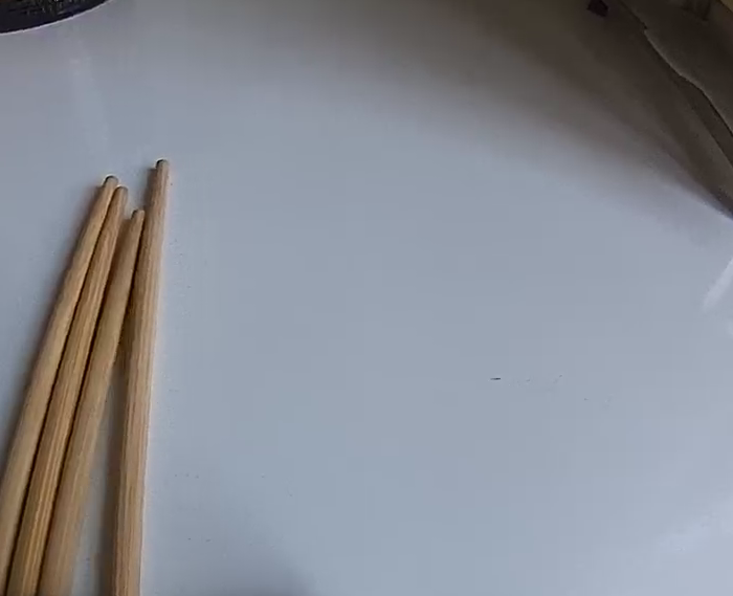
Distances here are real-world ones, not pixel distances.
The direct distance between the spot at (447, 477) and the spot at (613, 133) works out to 19.5 centimeters.
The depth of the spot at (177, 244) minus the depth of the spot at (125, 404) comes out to 4.0 centimeters.
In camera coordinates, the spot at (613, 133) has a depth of 27.0 centimeters.
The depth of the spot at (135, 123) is 22.6 centimeters.
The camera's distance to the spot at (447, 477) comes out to 14.6 centimeters.
